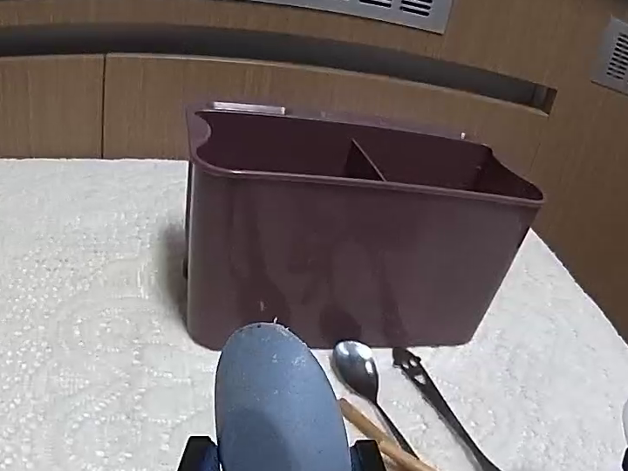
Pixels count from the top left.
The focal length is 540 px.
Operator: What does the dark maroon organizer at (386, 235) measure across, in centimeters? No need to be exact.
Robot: Approximately 13 centimeters.
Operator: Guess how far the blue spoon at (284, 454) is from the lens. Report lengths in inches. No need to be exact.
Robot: About 4 inches from the camera.
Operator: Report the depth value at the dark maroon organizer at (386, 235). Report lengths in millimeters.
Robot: The camera is 252 millimeters from the dark maroon organizer at (386, 235).
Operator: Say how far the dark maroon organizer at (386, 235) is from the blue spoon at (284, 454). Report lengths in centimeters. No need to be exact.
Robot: Just about 16 centimeters.
